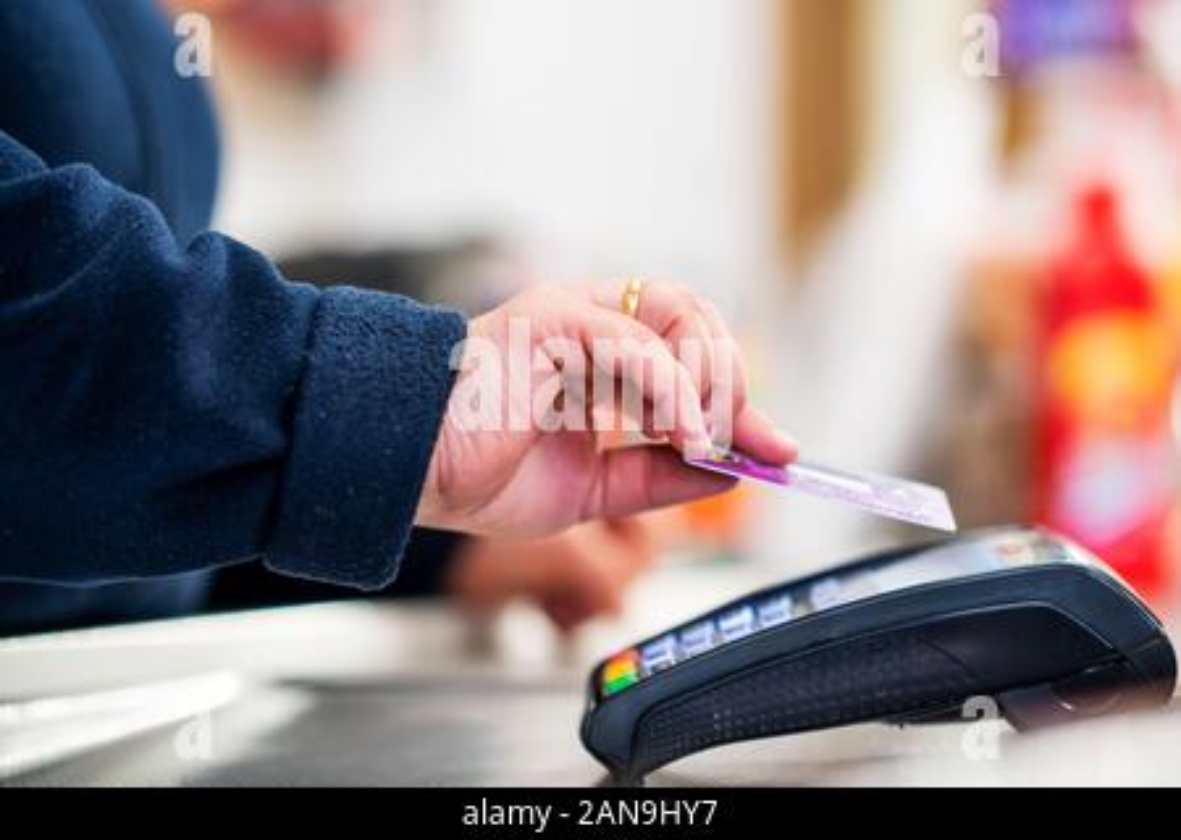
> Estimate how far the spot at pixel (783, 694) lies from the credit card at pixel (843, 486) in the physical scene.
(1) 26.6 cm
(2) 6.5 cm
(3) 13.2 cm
2
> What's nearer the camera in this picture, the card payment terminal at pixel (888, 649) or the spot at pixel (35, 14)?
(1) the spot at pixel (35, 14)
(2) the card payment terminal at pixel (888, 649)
2
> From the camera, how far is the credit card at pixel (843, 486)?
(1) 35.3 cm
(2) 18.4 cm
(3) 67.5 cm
3
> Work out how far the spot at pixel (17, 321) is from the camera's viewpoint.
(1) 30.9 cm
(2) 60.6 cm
2
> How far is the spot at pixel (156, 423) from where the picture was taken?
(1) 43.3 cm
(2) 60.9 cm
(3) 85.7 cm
2
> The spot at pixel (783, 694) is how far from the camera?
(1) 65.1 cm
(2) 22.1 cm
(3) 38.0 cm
1
